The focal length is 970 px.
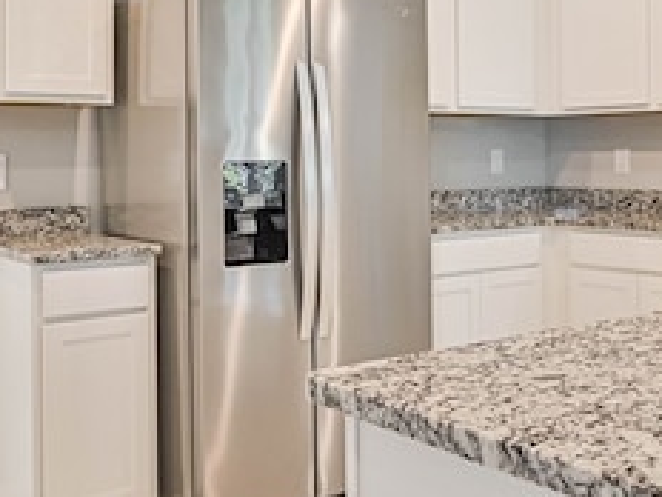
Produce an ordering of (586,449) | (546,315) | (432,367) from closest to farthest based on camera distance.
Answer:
(586,449), (432,367), (546,315)

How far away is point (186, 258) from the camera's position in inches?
117

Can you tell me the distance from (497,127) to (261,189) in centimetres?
195

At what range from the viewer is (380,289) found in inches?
132

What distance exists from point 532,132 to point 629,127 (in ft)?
1.71

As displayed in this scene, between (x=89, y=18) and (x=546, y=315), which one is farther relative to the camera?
(x=546, y=315)

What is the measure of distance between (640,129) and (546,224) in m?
0.74

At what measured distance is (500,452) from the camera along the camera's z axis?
900 mm

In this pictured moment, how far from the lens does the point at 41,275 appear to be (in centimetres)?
286

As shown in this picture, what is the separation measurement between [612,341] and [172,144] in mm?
1935

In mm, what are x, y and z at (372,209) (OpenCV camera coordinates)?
(145, -136, 3296)

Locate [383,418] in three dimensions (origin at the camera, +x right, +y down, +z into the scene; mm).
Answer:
(59, 181, 1061)

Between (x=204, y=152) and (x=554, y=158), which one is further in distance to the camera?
(x=554, y=158)

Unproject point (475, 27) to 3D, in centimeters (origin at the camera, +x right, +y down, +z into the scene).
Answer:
(63, -97, 413)

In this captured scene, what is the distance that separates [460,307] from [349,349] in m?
0.74

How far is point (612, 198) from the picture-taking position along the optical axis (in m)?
4.54

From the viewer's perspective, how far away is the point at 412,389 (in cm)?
111

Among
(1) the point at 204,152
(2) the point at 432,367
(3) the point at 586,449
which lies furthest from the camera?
(1) the point at 204,152

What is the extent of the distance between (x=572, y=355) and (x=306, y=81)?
198cm

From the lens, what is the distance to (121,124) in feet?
11.0

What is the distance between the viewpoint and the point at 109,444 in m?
3.01

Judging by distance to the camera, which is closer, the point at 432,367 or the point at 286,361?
the point at 432,367

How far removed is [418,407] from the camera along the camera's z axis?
1.03 meters
